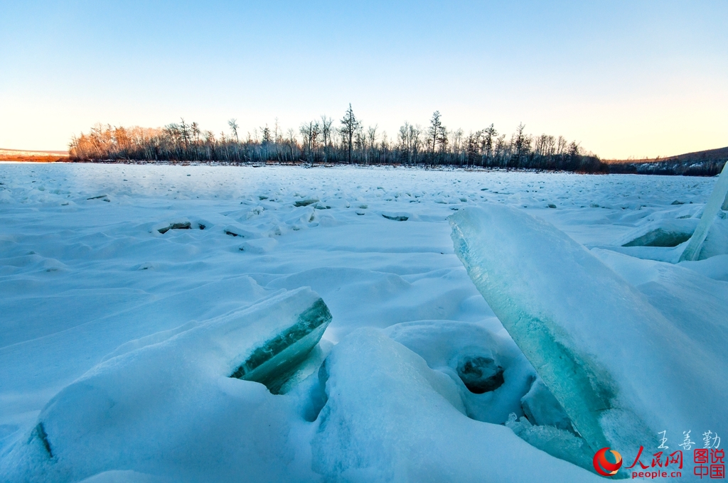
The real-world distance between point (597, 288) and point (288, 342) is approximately 116 centimetres.
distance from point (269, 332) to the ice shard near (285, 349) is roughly 10 centimetres
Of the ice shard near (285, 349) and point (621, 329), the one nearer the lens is point (621, 329).
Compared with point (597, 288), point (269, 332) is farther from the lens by 27 centimetres.
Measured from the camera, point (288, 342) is 150 centimetres away.
